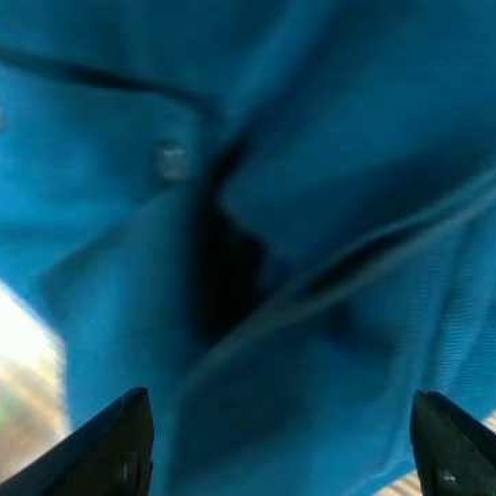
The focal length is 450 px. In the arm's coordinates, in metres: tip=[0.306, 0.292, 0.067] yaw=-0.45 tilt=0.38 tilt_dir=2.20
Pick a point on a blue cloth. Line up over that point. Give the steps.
Blue cloth: pixel (328, 236)
Where the gripper would land: (361, 291)
Gap right in the picture ≈ -0.002 m
Gap up in the picture ≈ 0.030 m
Picture right, in the arm's axes = (cos(yaw), sin(yaw)) = (cos(-0.45), sin(-0.45)) = (0.900, -0.435)
Picture up, in the arm's axes = (-sin(yaw), cos(yaw)) = (0.435, 0.900)
Move = gap right · picture right + gap up · picture up = -0.002 · (0.900, -0.435) + 0.030 · (0.435, 0.900) = (0.011, 0.028) m
Goal = tip + move = (0.306, 0.292) + (0.011, 0.028) = (0.317, 0.320) m
Length of the move = √(0.011² + 0.028²) = 0.030 m
Lined up before moving (within 0.02 m)? 0.030 ≥ 0.02, so no
